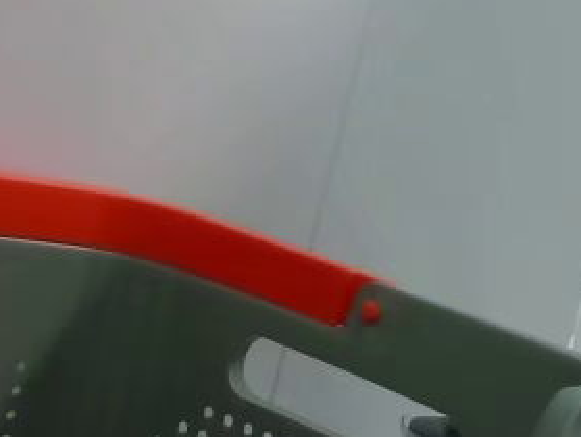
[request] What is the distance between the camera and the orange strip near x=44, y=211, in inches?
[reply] 20.0
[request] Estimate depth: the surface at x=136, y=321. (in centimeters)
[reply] 52.4
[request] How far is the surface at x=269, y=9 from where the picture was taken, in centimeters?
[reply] 60.5
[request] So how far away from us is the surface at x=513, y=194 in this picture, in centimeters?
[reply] 84.2
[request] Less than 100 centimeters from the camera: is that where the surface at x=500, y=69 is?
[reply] yes
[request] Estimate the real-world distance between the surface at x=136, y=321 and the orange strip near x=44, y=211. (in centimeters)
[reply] 5.8
